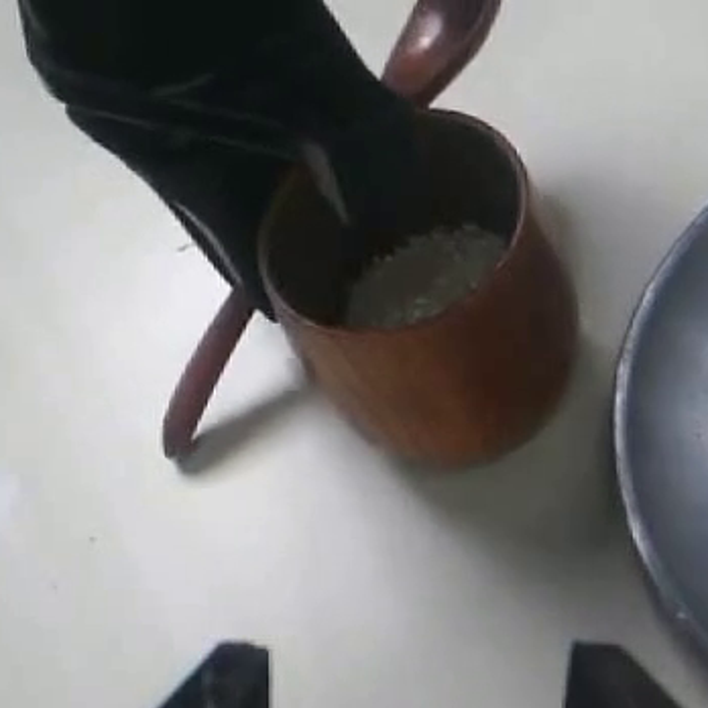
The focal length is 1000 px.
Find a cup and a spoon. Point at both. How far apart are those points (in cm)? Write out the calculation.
Cup: pixel (454, 387), depth ~ 23.6 cm
Spoon: pixel (422, 55), depth ~ 24.4 cm
Difference in the image plane ~ 8.1 cm
Depth difference = 24.4 - 23.6 = 0.8 cm
Total distance = sqrt(difference in the image plane**2 + depth difference**2) = sqrt(8.1**2 + 0.8**2) = 8.1 cm
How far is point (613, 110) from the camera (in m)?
0.330
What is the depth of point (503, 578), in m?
0.269
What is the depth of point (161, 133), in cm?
21.1
